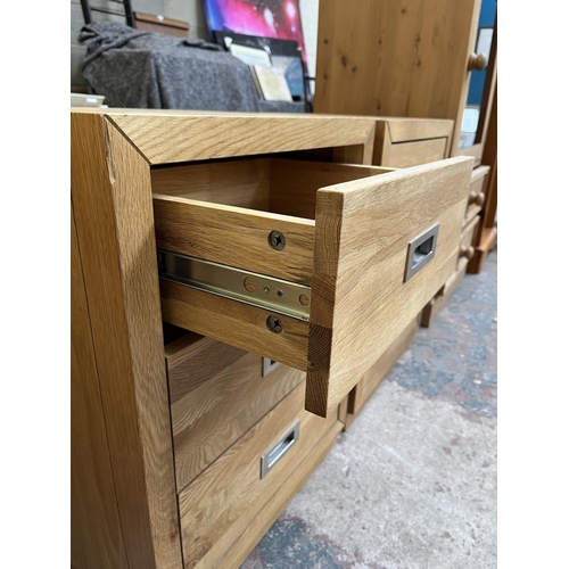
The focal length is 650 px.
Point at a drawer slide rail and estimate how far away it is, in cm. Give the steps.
Pixel: (237, 283)
Endpoints: (158, 262), (310, 305)
Size in the image = sqrt((310 - 158)**2 + (305 - 262)**2) = 158 px
Actual size ~ 17.0 cm
Distance = focal length * actual size / size in the image = 650 * 17.0 / 158 = 69.9 cm
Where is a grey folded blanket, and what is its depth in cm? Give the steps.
Pixel: (167, 72)
Endpoints: (79, 40), (302, 104)
Size in the image = sqrt((302 - 79)**2 + (104 - 40)**2) = 232 px
Actual size ~ 78.3 cm
Distance = focal length * actual size / size in the image = 650 * 78.3 / 232 = 219.4 cm
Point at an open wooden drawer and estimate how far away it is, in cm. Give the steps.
Pixel: (306, 257)
Endpoints: (158, 260), (454, 255)
Size in the image = sqrt((454 - 158)**2 + (260 - 255)**2) = 296 px
Actual size ~ 32.0 cm
Distance = focal length * actual size / size in the image = 650 * 32.0 / 296 = 70.3 cm
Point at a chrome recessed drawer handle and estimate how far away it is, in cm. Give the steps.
Pixel: (420, 252)
Endpoints: (403, 281), (437, 223)
Size in the image = sqrt((437 - 403)**2 + (281 - 223)**2) = 67 px
Actual size ~ 8.5 cm
Distance = focal length * actual size / size in the image = 650 * 8.5 / 67 = 82.5 cm
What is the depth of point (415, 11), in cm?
138.3
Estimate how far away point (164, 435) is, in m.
0.795
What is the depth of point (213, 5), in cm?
276.2
